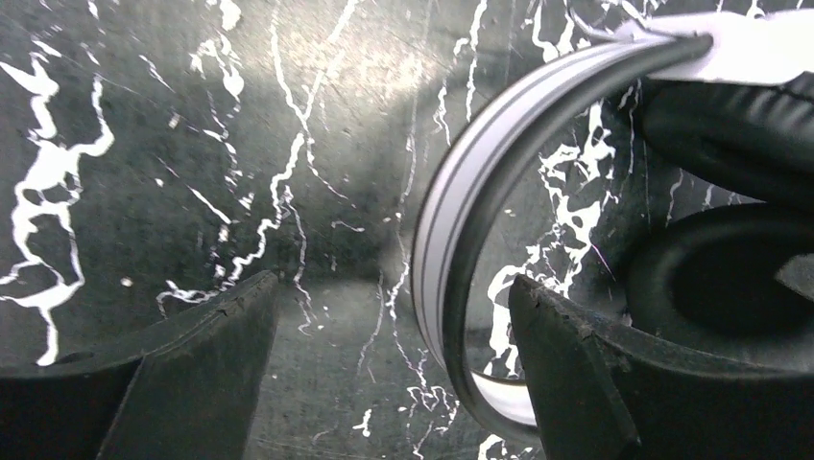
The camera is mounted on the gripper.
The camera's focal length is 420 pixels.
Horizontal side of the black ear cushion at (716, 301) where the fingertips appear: left
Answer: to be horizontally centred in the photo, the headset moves left.
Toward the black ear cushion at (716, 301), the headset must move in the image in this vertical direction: down.
